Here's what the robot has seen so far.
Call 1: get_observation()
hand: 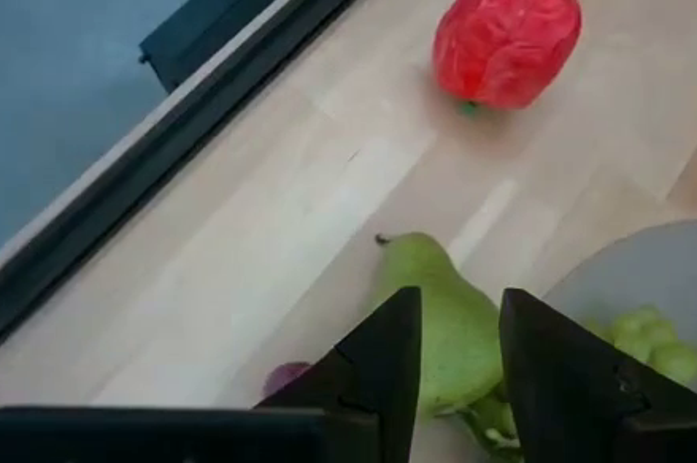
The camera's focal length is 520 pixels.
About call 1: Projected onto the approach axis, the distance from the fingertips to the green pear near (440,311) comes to 4.1 in.
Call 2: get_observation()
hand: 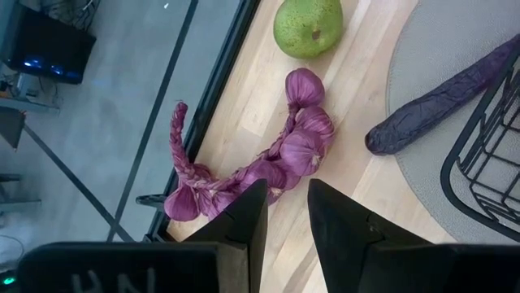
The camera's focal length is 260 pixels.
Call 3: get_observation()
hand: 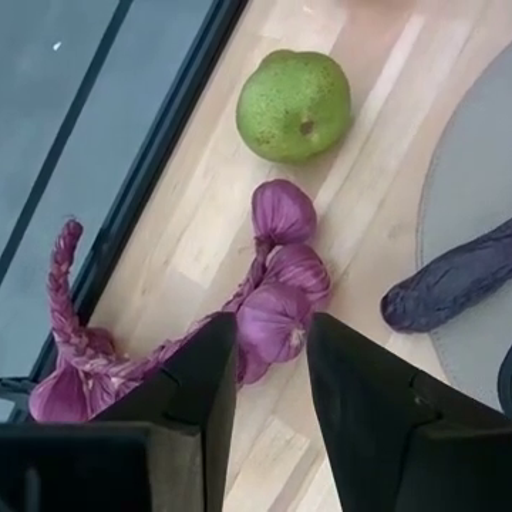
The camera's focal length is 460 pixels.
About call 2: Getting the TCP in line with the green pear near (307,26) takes 1.5 in right and 3.3 in up.
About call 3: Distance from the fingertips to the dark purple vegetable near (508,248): 8.5 in.
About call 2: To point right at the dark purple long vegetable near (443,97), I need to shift 6.3 in right and 0.7 in up.
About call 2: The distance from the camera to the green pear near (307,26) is 11.3 in.
